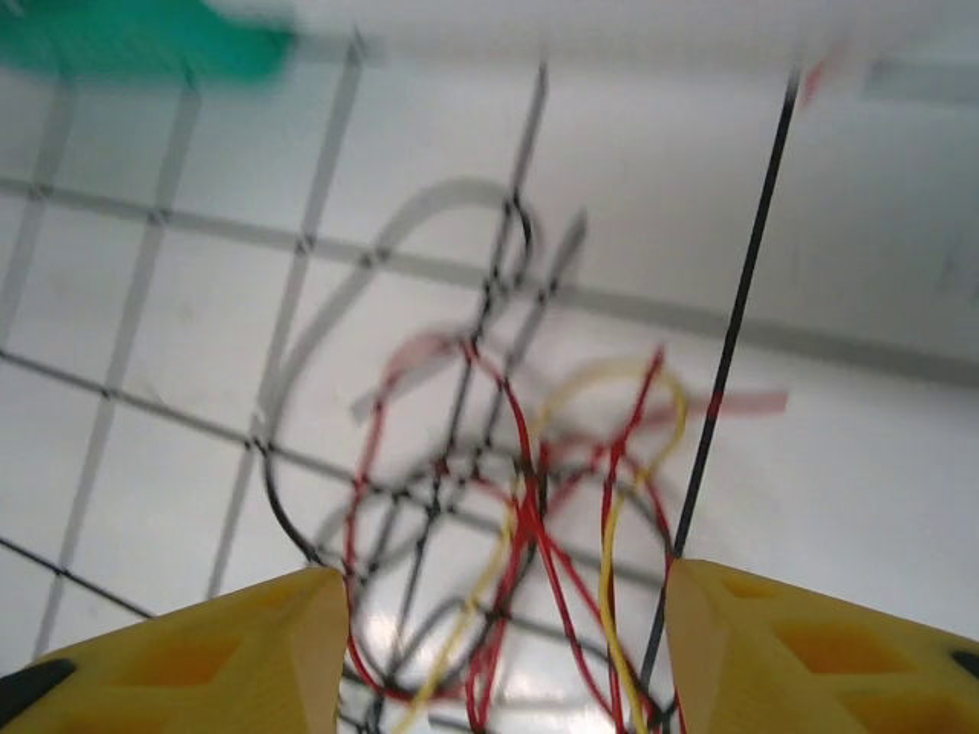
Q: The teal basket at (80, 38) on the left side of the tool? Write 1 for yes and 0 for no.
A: 1
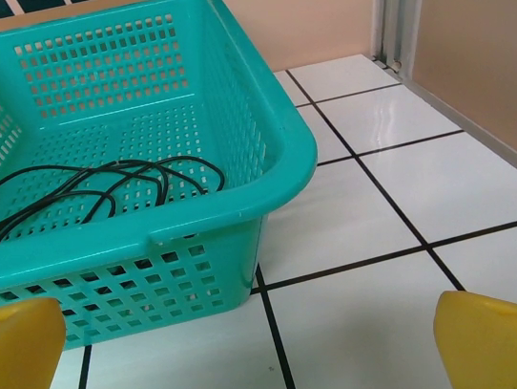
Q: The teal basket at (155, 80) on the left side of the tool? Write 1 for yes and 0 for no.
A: 1
